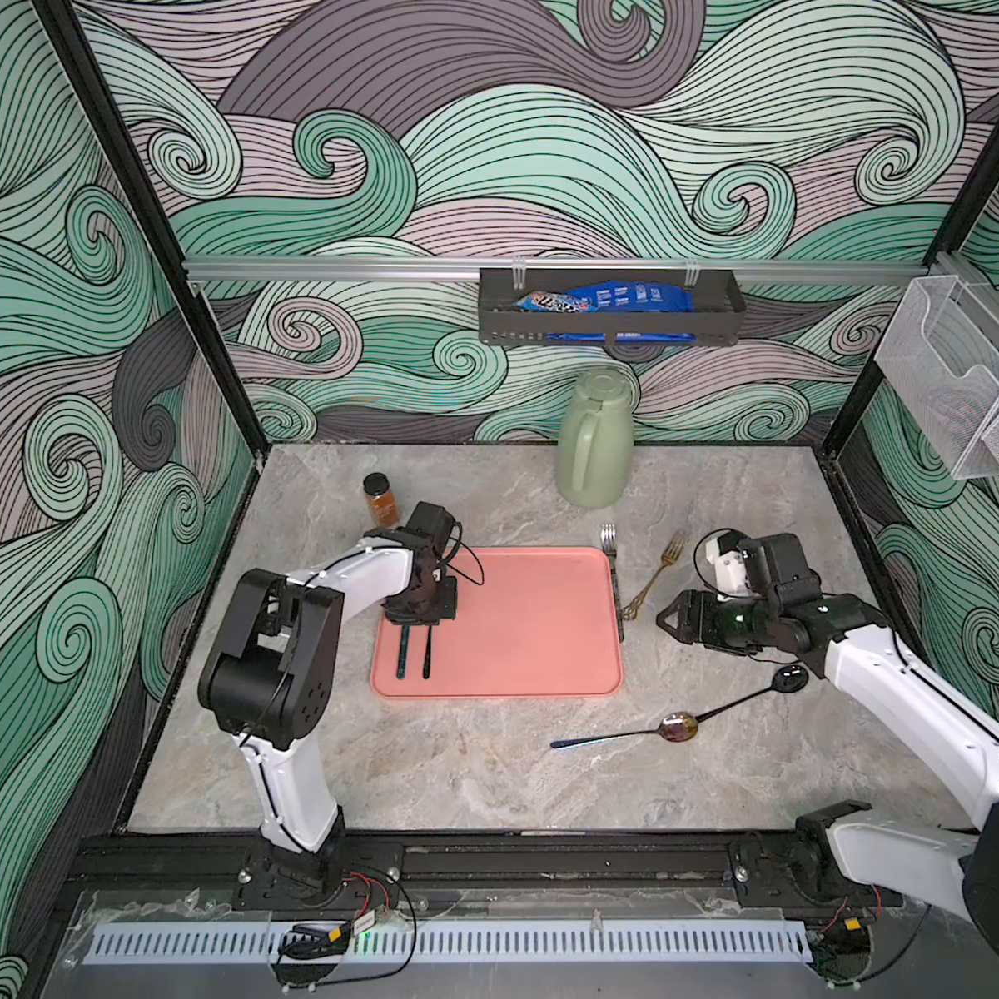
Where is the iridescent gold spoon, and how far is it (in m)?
(678, 727), 0.849 m
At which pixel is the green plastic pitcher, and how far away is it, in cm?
(593, 464), 102.8 cm
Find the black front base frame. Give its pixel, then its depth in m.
(374, 862), 0.752 m
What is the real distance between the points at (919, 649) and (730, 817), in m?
0.469
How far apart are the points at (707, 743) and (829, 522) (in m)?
0.501
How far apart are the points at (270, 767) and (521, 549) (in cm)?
59.0
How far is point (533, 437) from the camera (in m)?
1.268
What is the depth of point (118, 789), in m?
0.848
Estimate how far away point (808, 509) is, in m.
1.144
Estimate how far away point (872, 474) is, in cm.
116.1
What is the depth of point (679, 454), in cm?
123.7
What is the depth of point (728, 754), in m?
0.848
